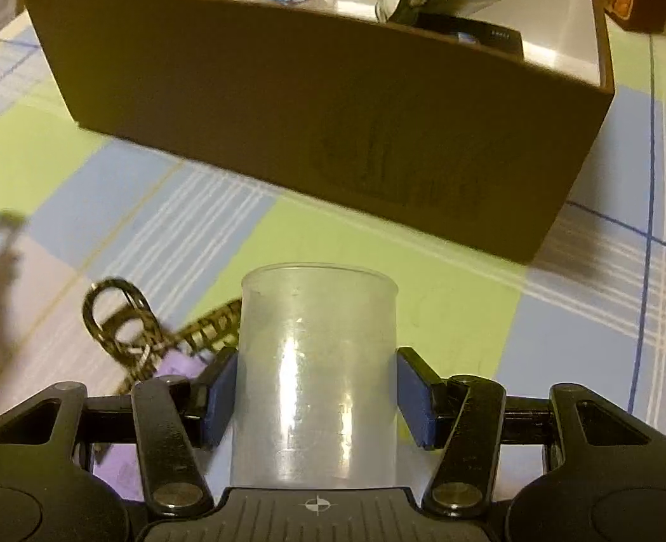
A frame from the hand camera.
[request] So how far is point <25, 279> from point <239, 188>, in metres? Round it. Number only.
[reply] 0.14
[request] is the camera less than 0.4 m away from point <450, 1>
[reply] yes
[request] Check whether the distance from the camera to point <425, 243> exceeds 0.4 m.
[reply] no
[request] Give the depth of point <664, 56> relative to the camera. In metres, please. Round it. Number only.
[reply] 0.35
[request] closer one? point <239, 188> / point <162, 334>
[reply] point <162, 334>
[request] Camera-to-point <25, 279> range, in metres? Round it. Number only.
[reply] 0.23
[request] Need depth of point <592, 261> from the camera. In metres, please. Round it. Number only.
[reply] 0.23
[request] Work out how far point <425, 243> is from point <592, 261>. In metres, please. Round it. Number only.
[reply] 0.10
